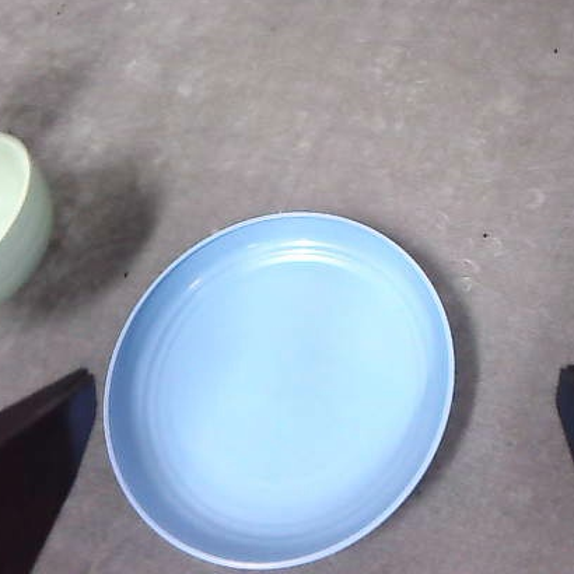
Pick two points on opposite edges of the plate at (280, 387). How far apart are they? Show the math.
True span ≈ 19.6 cm
Edges: (104, 391), (454, 391)
Span in pixels = 454 - 104 = 350 px
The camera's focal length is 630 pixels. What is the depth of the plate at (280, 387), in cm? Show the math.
Depth = focal length * true span / span in pixels = 630 * 19.6 / 350 = 35.3 cm
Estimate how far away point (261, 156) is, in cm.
46.7
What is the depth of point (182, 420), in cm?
36.9
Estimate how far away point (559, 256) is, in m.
0.375
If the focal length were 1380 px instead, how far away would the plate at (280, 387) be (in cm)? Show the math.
Depth = focal length * true span / span in pixels = 1380 * 19.6 / 350 = 77.3 cm
